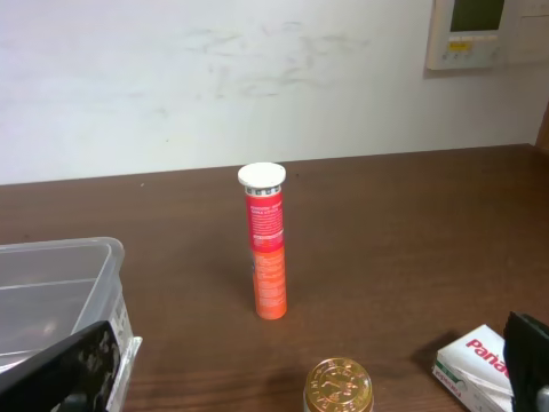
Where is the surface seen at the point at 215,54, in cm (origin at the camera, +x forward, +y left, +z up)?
(53.4, 8.3, 21.7)

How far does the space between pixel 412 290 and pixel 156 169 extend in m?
0.45

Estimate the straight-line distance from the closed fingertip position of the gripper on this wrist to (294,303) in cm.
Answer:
25.4

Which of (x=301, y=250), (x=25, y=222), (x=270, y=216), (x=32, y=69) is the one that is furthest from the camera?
(x=32, y=69)

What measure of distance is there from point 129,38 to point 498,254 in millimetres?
539

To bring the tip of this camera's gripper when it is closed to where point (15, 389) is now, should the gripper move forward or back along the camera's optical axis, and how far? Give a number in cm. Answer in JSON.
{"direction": "back", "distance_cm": 3.1}

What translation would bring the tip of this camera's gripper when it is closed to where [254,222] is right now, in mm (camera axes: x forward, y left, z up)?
(184, 20, 22)

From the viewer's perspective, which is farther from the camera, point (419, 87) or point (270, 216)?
point (419, 87)

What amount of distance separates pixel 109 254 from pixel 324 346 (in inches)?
6.98

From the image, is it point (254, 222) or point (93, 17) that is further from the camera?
point (93, 17)

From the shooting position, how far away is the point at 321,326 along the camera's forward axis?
1.040ft

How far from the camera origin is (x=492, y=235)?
0.42 meters

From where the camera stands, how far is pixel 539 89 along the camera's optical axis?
0.60 metres

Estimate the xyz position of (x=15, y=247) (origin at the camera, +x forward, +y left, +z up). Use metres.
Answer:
(0.267, 0.180, -0.029)

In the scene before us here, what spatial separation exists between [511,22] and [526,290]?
43.0 centimetres

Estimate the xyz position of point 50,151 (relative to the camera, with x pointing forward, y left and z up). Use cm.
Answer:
(59.7, 34.9, 8.5)

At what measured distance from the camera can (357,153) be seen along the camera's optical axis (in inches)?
24.85

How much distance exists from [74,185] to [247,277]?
1.215 feet

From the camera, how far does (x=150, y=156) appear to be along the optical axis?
60.9cm

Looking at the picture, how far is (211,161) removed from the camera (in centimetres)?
61.8

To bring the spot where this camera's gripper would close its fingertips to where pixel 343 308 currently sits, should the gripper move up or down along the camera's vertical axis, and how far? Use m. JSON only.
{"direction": "down", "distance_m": 0.058}

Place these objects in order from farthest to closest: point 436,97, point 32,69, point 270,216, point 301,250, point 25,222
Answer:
point 436,97 > point 32,69 > point 25,222 > point 301,250 > point 270,216

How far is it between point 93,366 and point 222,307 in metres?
0.27

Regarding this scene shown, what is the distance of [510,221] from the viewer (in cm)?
44.2

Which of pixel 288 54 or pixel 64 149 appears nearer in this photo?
pixel 288 54

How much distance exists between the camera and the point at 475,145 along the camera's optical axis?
2.112 ft

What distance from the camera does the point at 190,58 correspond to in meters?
0.54
